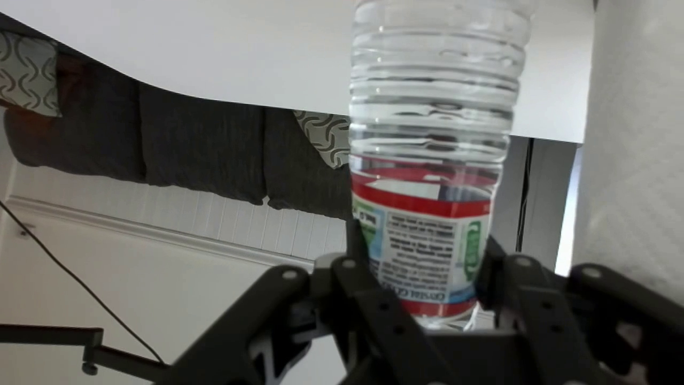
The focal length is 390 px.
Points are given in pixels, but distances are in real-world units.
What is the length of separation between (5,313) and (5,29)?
179.7cm

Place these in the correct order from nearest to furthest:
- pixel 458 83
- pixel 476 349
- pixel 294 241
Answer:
pixel 476 349 < pixel 458 83 < pixel 294 241

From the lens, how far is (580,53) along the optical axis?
0.252 m

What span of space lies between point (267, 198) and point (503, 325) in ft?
6.071

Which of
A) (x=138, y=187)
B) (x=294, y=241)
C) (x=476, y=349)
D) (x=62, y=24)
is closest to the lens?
(x=476, y=349)

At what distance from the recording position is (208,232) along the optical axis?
203.6cm

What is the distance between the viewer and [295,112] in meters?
1.464

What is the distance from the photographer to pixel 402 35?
0.123m

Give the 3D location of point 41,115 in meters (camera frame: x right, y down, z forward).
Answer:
(-1.388, -0.365, 1.795)

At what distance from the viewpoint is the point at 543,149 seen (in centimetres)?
162.8

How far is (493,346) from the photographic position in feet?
0.295

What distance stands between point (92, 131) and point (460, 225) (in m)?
2.041

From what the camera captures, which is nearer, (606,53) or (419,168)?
(419,168)

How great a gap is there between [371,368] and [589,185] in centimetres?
12.4

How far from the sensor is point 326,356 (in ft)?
5.952

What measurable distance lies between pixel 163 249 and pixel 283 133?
1.053 m

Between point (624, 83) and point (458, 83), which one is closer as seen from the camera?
point (458, 83)

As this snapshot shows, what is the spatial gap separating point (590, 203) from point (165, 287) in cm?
224.0

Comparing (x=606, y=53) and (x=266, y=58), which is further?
(x=266, y=58)

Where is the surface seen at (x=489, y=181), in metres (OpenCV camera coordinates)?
(0.049, -0.005, 0.132)

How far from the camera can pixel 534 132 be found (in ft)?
1.413

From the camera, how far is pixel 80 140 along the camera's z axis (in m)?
1.809

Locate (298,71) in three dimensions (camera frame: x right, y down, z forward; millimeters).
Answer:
(-45, -120, 379)
